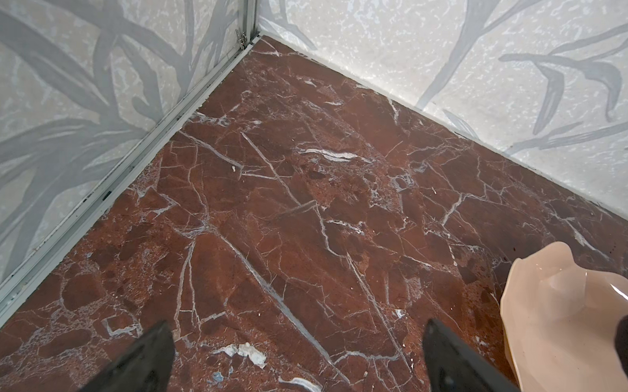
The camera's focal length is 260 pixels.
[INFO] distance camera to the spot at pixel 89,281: 265 mm
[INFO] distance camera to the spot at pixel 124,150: 373 mm
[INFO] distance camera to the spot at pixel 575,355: 381 mm
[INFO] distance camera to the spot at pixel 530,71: 459 mm
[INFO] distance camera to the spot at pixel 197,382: 258 mm
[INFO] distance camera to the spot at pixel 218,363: 270 mm
